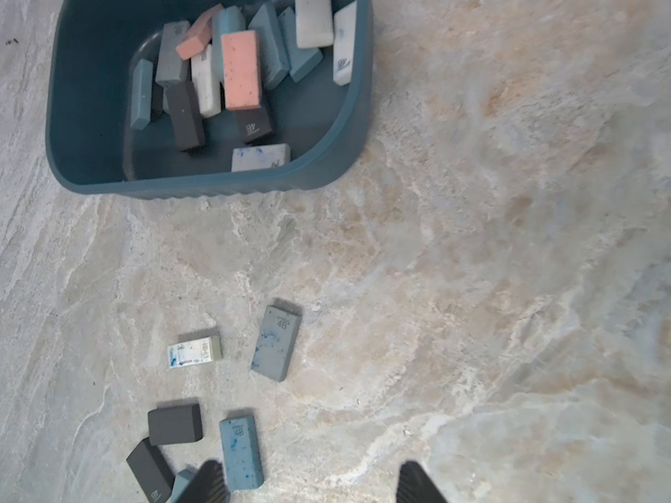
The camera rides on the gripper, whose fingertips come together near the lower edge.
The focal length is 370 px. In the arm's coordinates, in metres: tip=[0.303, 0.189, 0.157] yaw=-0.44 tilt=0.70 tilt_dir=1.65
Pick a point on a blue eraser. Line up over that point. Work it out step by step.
Blue eraser: at (306, 59)
Spot straight below the gripper: (405, 391)
Error right in the picture: about -0.059 m
Error up in the picture: about 0.207 m
Picture right, in the arm's axes = (cos(yaw), sin(yaw)) = (cos(-0.44), sin(-0.44)) = (0.905, -0.426)
Picture up, in the arm's axes = (-sin(yaw), cos(yaw)) = (0.426, 0.905)
Move = error right * picture right + error up * picture up = -0.059 * (0.905, -0.426) + 0.207 * (0.426, 0.905) = (0.035, 0.212) m
Goal = tip + move = (0.303, 0.189) + (0.035, 0.212) = (0.338, 0.401) m
Distance to move = sqrt(0.035^2 + 0.212^2) = 0.215 m
Lined up before moving (within 0.02 m)? 0.215 >= 0.02, so no
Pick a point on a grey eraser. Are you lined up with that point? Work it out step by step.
Grey eraser: at (280, 323)
Spot straight below the gripper: (405, 391)
Error right in the picture: about -0.081 m
Error up in the picture: about 0.038 m
Picture right, in the arm's axes = (cos(yaw), sin(yaw)) = (cos(-0.44), sin(-0.44)) = (0.905, -0.426)
Picture up, in the arm's axes = (-sin(yaw), cos(yaw)) = (0.426, 0.905)
Move = error right * picture right + error up * picture up = -0.081 * (0.905, -0.426) + 0.038 * (0.426, 0.905) = (-0.057, 0.069) m
Goal = tip + move = (0.303, 0.189) + (-0.057, 0.069) = (0.246, 0.258) m
Distance to move = sqrt((-0.057)^2 + 0.069^2) = 0.089 m
Lined up (within 0.02 m)? 0.089 >= 0.02, so no
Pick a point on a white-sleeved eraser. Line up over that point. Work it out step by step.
White-sleeved eraser: at (345, 16)
Spot straight below the gripper: (405, 391)
Error right in the picture: about -0.029 m
Error up in the picture: about 0.226 m
Picture right, in the arm's axes = (cos(yaw), sin(yaw)) = (cos(-0.44), sin(-0.44)) = (0.905, -0.426)
Picture up, in the arm's axes = (-sin(yaw), cos(yaw)) = (0.426, 0.905)
Move = error right * picture right + error up * picture up = -0.029 * (0.905, -0.426) + 0.226 * (0.426, 0.905) = (0.070, 0.217) m
Goal = tip + move = (0.303, 0.189) + (0.070, 0.217) = (0.373, 0.406) m
Distance to move = sqrt(0.070^2 + 0.217^2) = 0.228 m
Lined up before moving (within 0.02 m)? 0.228 >= 0.02, so no
